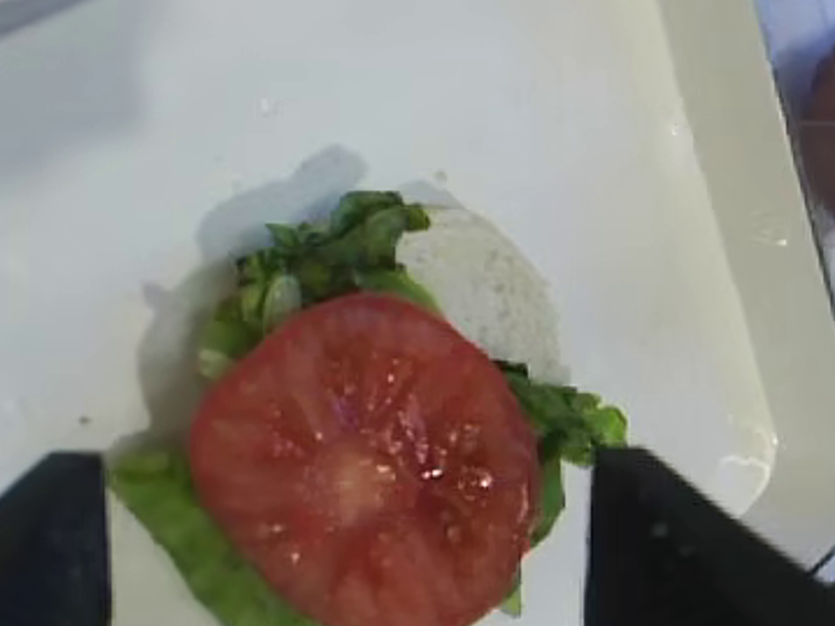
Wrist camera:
Still short of the tomato slice at pixel column 364, row 473 after the jaws advance 20 centimeters straight ahead? True or false? -> False
how much left or right till im lined up with the tomato slice at pixel column 364, row 473 -> Right 0.4 centimeters
